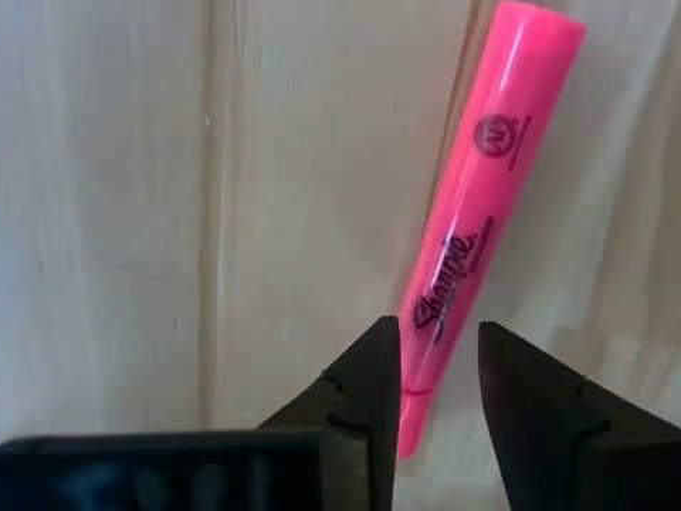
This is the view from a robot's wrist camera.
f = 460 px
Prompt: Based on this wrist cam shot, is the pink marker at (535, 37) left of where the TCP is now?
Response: No

